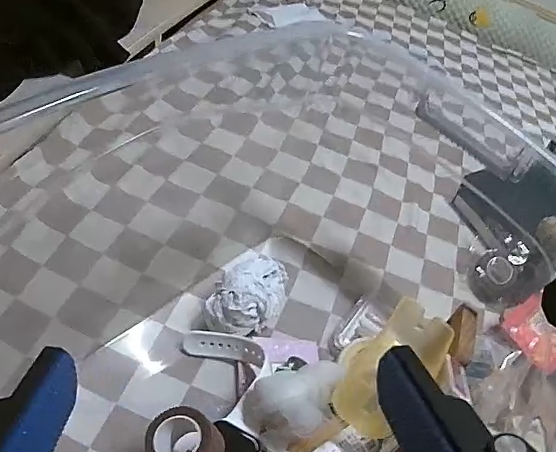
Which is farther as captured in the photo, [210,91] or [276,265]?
[276,265]

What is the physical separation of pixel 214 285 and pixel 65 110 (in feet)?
0.735

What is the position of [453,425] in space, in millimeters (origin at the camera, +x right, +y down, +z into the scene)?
(36, 39, 81)

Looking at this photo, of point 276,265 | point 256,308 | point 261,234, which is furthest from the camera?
point 261,234

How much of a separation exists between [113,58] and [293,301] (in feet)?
1.154

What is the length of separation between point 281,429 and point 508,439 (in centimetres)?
21.3

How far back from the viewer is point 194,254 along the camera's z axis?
0.401 metres

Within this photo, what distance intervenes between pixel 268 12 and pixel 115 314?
0.657 metres

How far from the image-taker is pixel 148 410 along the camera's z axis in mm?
299

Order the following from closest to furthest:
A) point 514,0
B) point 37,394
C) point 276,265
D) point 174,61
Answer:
point 37,394 → point 174,61 → point 276,265 → point 514,0

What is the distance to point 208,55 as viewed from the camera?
0.791ft

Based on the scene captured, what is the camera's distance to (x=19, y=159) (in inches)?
7.20

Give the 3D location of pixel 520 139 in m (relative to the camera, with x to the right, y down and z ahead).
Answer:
(0.178, -0.062, 0.300)

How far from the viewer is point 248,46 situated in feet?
0.862

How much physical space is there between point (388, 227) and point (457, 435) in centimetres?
43.1

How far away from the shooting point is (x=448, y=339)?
0.322 metres

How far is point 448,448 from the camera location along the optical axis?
0.077 meters

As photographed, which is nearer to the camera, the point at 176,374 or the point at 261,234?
the point at 176,374

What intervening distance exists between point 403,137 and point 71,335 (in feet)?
0.984

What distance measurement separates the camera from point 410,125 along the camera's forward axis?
0.349 meters

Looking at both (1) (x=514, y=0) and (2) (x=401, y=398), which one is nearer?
(2) (x=401, y=398)

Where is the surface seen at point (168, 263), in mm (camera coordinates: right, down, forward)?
(-93, 32, 387)

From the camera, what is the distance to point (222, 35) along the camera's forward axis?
705 millimetres
